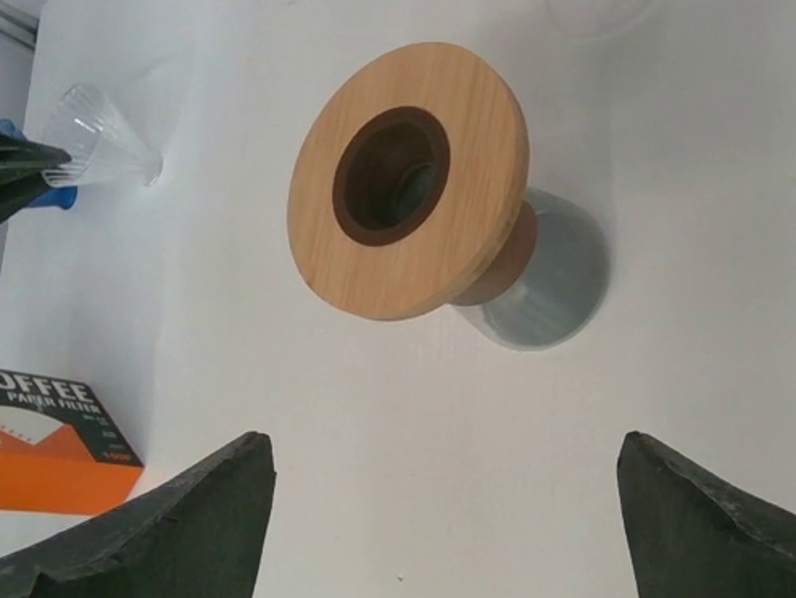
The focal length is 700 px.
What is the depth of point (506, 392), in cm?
40.6
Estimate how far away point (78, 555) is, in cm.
8.1
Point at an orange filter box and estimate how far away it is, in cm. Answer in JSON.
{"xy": [13, 432], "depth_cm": 51.6}
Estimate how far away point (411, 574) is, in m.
0.422
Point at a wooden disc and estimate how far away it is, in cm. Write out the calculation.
Location: (411, 163)
Edge pixels: (336, 305), (483, 60)
Size in the image = sqrt((483 - 336)^2 + (305 - 60)^2) = 286 px
Real size: about 11.5 cm
Depth = focal length * real size / size in the image = 700 * 11.5 / 286 = 28.1 cm
